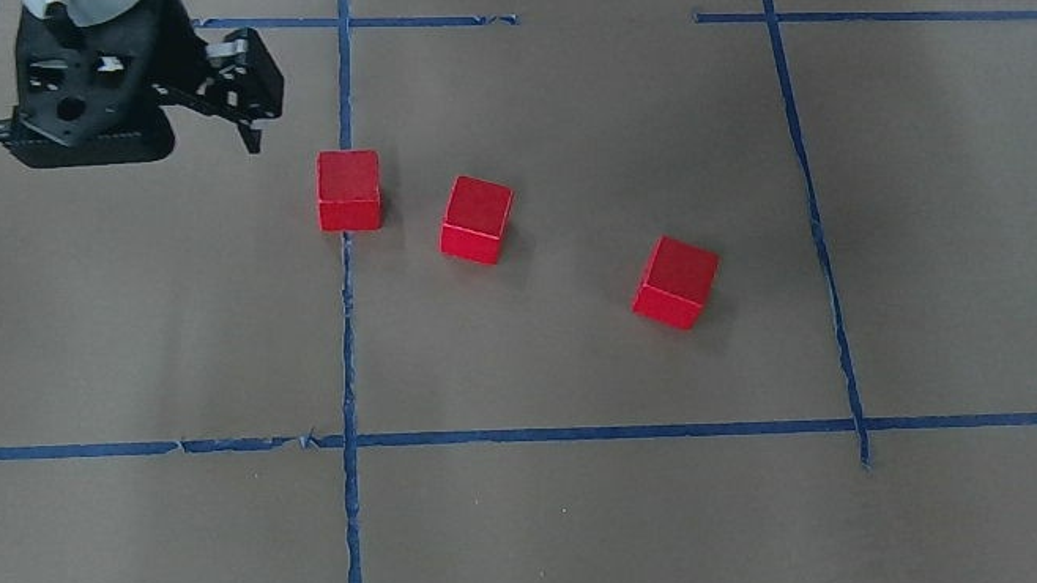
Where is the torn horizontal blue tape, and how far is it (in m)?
(59, 451), 0.820 m
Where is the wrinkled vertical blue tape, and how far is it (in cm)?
(782, 74), 99.7 cm
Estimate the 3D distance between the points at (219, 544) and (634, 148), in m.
0.485
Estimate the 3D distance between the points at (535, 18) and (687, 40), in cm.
14.3
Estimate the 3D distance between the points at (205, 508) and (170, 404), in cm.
8.8
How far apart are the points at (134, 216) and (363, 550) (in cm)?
33.8
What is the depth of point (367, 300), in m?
0.883
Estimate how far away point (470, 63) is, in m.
0.981
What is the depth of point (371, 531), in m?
0.811
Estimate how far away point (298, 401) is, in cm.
84.8
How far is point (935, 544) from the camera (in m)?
0.818
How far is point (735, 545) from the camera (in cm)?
81.4
